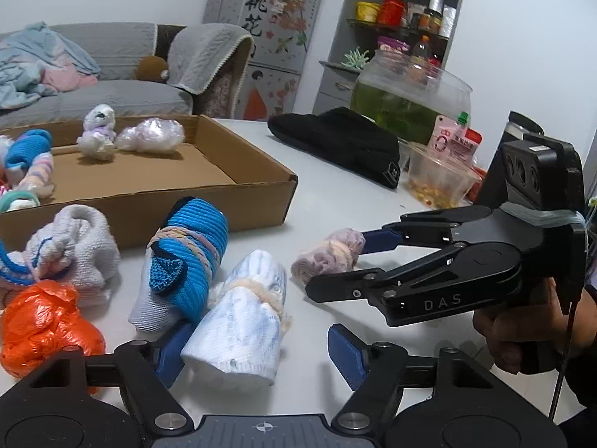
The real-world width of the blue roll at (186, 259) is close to 0.036 metres.
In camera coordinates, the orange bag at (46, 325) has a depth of 0.105 metres.
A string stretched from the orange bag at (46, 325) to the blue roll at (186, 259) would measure 0.073 metres.
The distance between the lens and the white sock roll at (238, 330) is 0.130 metres.
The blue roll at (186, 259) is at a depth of 0.144 metres.
